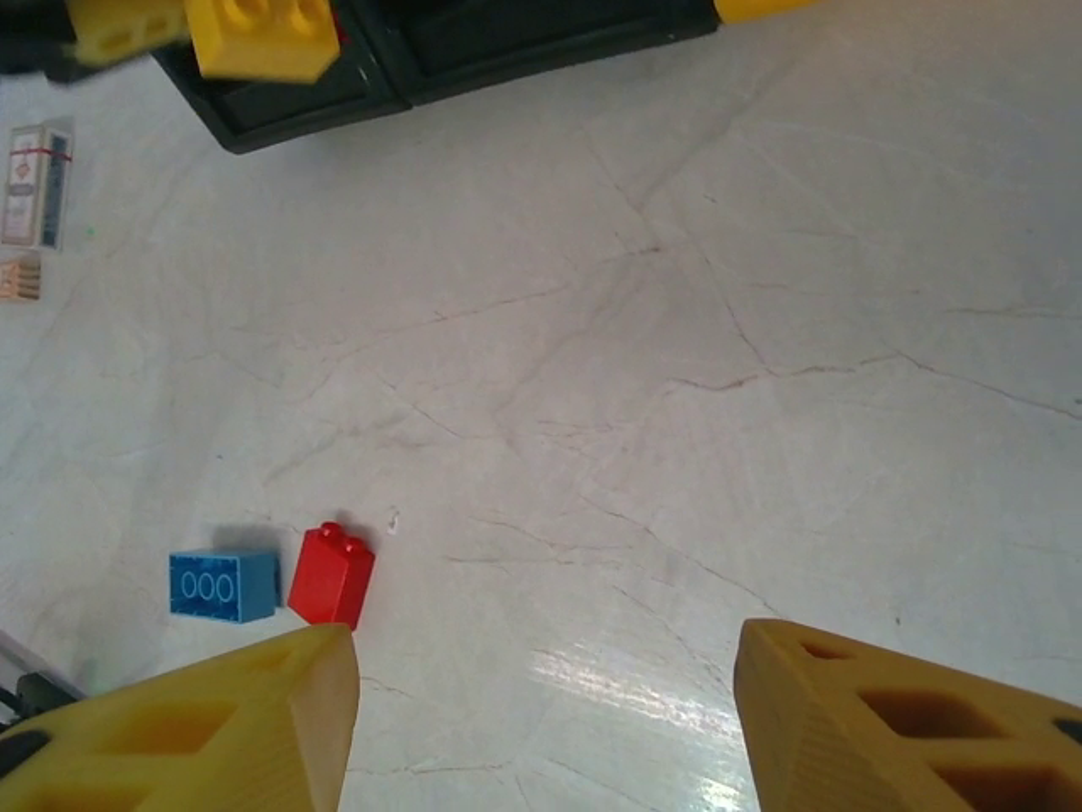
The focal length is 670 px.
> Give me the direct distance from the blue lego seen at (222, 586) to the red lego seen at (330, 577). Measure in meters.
roughly 0.075 m
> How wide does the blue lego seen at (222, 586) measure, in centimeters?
roughly 3.2 cm
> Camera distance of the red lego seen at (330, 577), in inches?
roughly 11.4 in
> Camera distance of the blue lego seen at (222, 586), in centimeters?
roughly 32.5 cm
